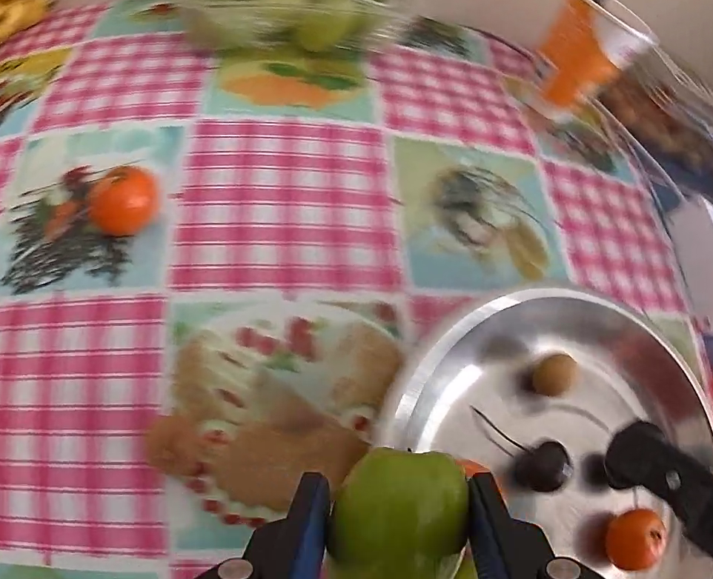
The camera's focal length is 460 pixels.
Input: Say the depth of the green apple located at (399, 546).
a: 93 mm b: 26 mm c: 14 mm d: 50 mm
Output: a: 93 mm
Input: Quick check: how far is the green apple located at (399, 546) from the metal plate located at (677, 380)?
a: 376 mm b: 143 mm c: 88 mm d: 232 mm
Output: d: 232 mm
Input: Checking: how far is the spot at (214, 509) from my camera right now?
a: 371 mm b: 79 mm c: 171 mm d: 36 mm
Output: c: 171 mm
